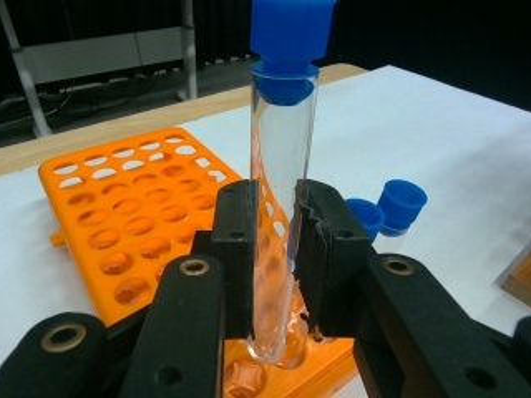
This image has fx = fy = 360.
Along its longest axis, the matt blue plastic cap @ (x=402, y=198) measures 2.0 centimeters.
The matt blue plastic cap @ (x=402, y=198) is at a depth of 13.7 centimeters.
